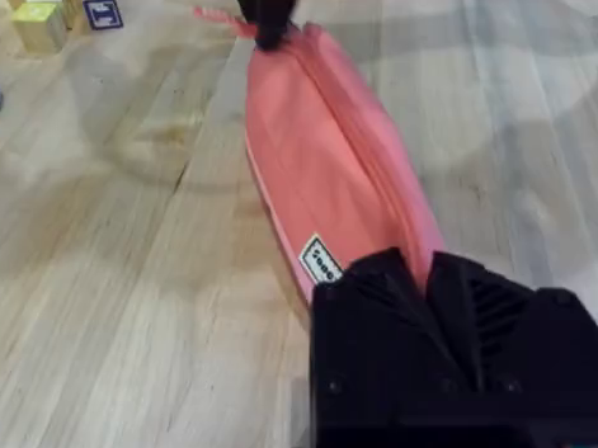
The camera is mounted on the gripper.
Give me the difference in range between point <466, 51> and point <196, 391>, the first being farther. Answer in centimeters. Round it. 20
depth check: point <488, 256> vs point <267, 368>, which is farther point <488, 256>
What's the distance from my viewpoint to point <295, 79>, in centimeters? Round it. 25
